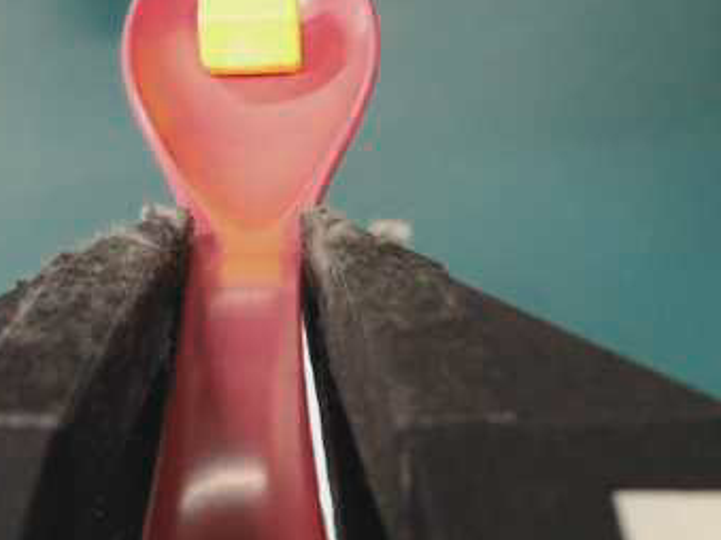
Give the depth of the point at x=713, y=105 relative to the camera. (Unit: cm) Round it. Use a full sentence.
The scene depth at the point at x=713, y=105 is 52 cm.
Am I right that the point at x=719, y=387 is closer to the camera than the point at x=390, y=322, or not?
No
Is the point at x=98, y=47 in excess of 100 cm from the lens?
No
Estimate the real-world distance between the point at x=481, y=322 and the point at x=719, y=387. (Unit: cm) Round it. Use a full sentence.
The 3D distance between the point at x=481, y=322 and the point at x=719, y=387 comes to 34 cm.
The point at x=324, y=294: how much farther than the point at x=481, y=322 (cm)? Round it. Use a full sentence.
The point at x=324, y=294 is farther from the camera than the point at x=481, y=322 by 2 cm.
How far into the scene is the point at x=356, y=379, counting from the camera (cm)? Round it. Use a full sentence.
Measured from the camera, the point at x=356, y=379 is 12 cm away.
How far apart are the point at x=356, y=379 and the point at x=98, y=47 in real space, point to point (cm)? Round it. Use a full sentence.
Between the point at x=356, y=379 and the point at x=98, y=47, the distance is 46 cm.
